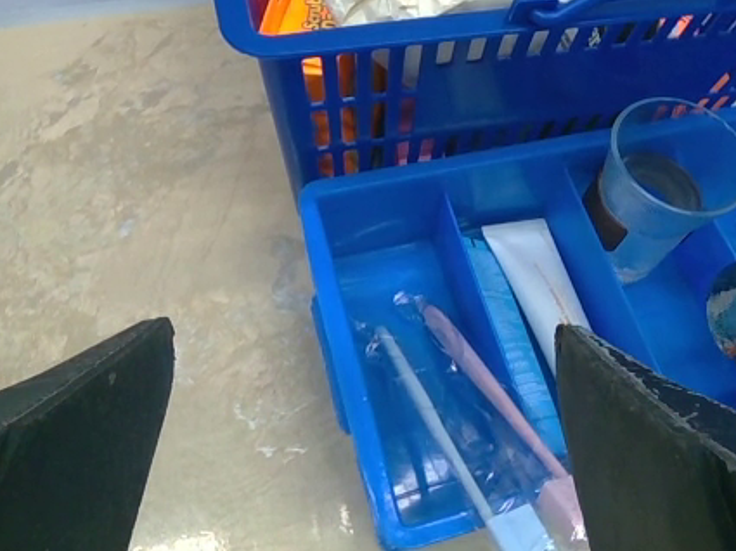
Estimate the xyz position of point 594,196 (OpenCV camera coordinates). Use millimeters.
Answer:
(141, -49, 409)

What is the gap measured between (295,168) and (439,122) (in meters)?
0.088

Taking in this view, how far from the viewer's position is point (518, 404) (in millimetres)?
362

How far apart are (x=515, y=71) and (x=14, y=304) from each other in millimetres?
337

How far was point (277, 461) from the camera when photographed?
401 mm

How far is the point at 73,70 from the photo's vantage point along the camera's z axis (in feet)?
1.705

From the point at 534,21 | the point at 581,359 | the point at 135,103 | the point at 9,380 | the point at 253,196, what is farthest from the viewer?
the point at 135,103

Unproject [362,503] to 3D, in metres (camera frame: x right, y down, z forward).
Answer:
(-0.003, 0.129, 0.393)

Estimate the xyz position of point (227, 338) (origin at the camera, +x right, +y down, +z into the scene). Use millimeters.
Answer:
(-88, 39, 432)

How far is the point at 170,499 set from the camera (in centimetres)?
38.9

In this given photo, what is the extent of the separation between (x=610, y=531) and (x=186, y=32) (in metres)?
0.530

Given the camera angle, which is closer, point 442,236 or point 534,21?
point 534,21

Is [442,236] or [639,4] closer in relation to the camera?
[639,4]

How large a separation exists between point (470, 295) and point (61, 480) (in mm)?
324

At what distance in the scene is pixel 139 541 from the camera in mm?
379

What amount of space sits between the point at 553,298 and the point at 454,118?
13.2 centimetres

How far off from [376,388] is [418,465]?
0.050m

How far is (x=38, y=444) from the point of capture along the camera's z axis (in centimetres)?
9.5

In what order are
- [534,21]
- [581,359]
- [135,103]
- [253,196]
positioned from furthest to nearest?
[135,103]
[253,196]
[534,21]
[581,359]

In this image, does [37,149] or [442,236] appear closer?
[442,236]

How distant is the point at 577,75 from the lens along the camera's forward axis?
36.2 centimetres

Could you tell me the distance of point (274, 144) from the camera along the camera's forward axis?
1.636 feet

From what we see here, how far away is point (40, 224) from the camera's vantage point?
46.0 centimetres
